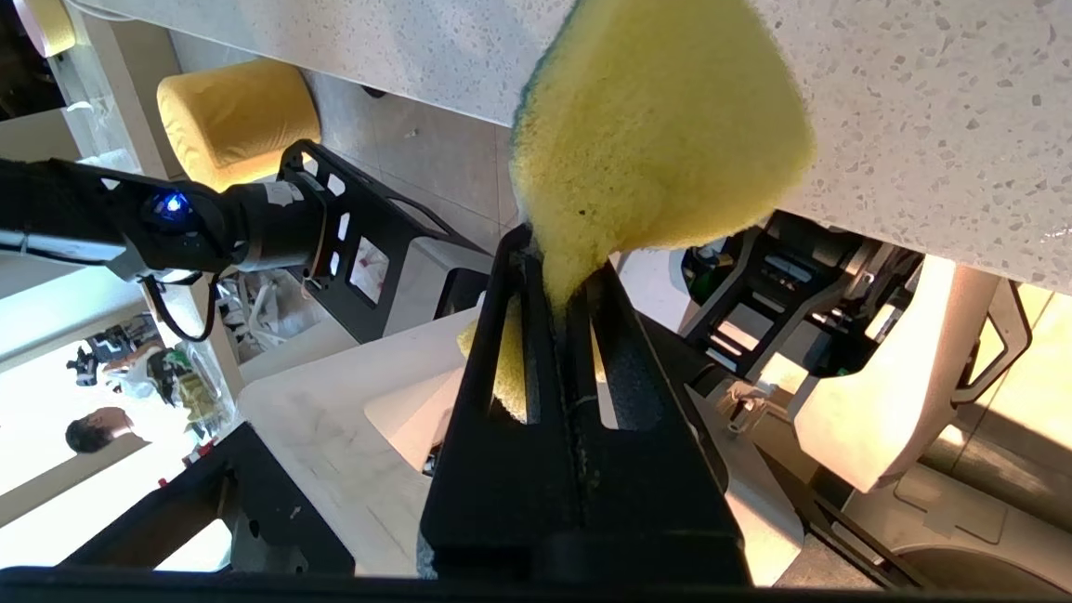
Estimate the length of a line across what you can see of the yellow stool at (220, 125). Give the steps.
Physical size ≈ 52.0 cm
Endpoints: (170, 141), (310, 97)
Size in pixels = √((310 − 170)² + (141 − 97)²) = 147 px
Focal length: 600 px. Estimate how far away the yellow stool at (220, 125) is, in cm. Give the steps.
Distance from the camera = focal length × physical size / size in pixels = 600 × 52.0 / 147 = 212.2 cm
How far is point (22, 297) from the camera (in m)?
2.943
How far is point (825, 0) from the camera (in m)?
0.224
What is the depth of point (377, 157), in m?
2.159
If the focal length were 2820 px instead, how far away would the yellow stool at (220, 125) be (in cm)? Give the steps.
Distance from the camera = focal length × physical size / size in pixels = 2820 × 52.0 / 147 = 997.6 cm
